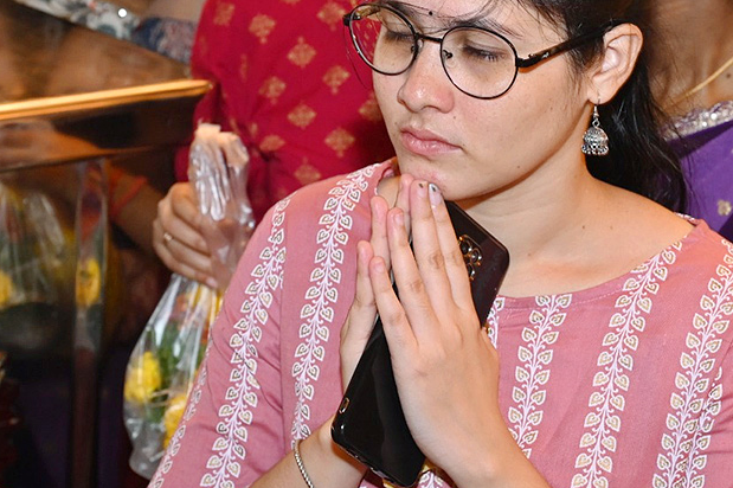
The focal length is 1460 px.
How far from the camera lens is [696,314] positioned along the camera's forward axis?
4.16 ft

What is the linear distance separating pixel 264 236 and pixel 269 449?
0.20 meters

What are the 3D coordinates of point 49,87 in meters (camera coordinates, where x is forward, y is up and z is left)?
(2.07, 0.22, 0.44)

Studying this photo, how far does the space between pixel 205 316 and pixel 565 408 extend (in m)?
0.92

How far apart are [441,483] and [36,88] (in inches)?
40.1

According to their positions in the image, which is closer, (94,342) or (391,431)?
(391,431)

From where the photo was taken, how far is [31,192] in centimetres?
205

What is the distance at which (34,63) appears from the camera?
2183 millimetres

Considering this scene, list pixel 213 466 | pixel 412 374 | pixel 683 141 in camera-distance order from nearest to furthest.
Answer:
1. pixel 412 374
2. pixel 213 466
3. pixel 683 141

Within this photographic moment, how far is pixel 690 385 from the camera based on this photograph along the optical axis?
4.12ft

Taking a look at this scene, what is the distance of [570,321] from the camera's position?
4.26 ft

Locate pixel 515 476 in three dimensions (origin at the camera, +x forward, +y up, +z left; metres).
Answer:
(1.16, -0.18, -0.12)

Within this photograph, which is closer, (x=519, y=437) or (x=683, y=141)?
(x=519, y=437)

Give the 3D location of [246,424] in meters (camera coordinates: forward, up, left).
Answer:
(1.37, -0.17, 0.11)

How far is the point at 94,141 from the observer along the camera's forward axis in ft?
6.75

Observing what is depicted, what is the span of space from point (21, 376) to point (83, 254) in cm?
20

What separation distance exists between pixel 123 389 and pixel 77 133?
1.32ft

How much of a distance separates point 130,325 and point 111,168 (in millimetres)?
250

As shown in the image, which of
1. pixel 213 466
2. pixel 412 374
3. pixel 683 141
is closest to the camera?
pixel 412 374

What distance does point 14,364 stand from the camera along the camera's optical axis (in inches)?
84.0

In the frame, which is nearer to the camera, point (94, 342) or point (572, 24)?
point (572, 24)

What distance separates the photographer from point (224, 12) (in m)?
2.32

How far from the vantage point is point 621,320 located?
1285 mm
